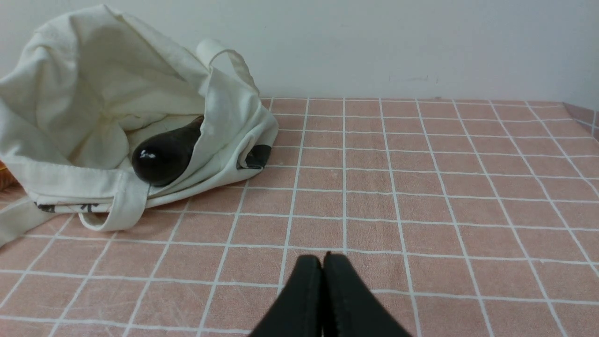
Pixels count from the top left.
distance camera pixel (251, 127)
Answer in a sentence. Pixel (251, 127) is at a depth of 0.435 m.
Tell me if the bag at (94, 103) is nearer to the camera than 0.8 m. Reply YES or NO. YES
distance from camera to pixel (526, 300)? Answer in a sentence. The estimated depth of pixel (526, 300) from the camera is 0.093 m.
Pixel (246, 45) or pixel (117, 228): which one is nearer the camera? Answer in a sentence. In the depth comparison of pixel (246, 45) and pixel (117, 228), the closer one is pixel (117, 228).
